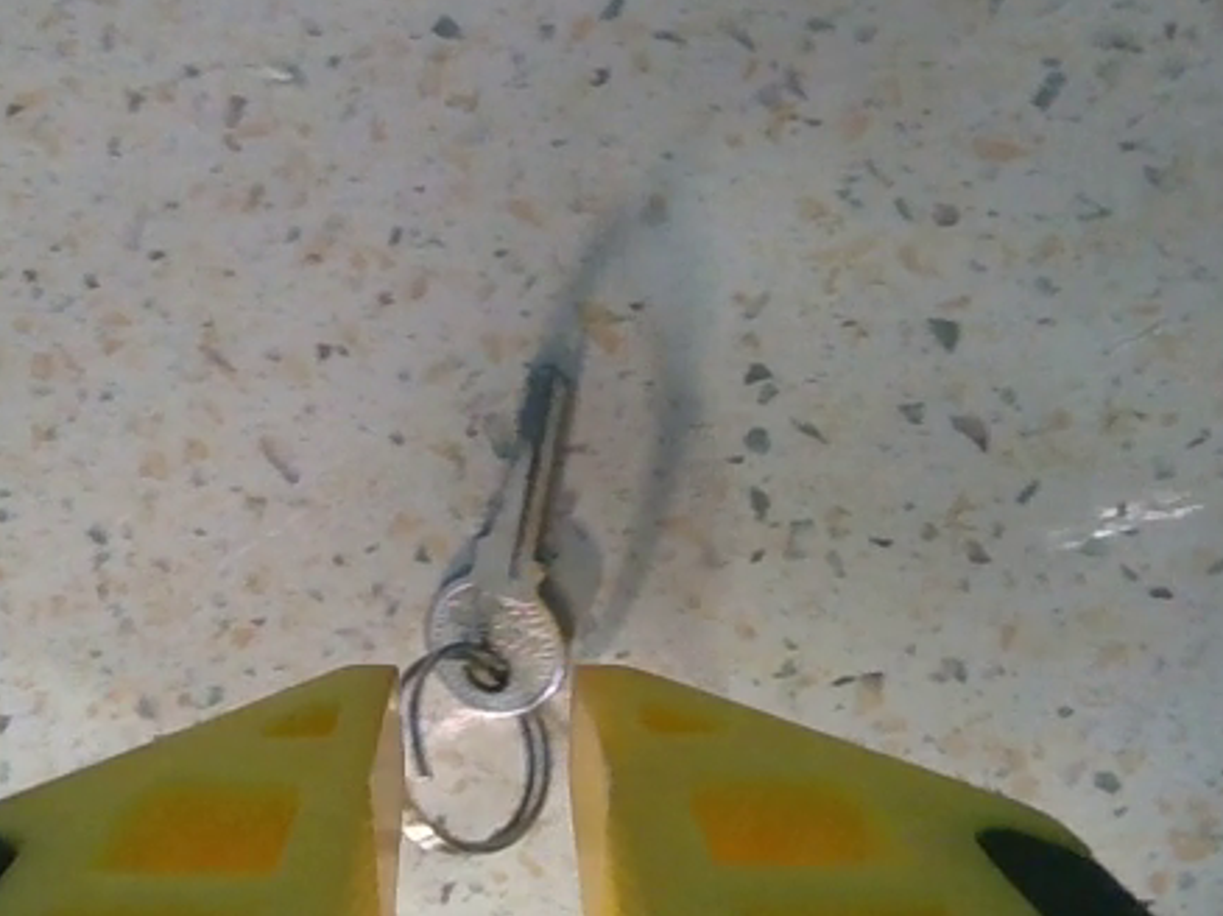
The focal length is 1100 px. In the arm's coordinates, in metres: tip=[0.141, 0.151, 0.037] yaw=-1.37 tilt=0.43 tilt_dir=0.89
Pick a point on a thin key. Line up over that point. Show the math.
Thin key: at (495, 601)
Where the gripper would land: (555, 604)
Gap right in the picture: about -0.007 m
Gap up in the picture: about -0.001 m
Picture right, in the arm's axes = (cos(yaw), sin(yaw)) = (cos(-1.37), sin(-1.37)) = (0.199, -0.980)
Picture up, in the arm's axes = (-sin(yaw), cos(yaw)) = (0.980, 0.199)
Move = gap right * picture right + gap up * picture up = -0.007 * (0.199, -0.980) + (-0.001) * (0.980, 0.199) = (-0.002, 0.007) m
New position = tip + move = (0.141, 0.151) + (-0.002, 0.007) = (0.139, 0.158) m
Length of the move = sqrt((-0.002)^2 + 0.007^2) = 0.007 m
Lined up before moving (within 0.02 m)? 0.007 < 0.02, so yes
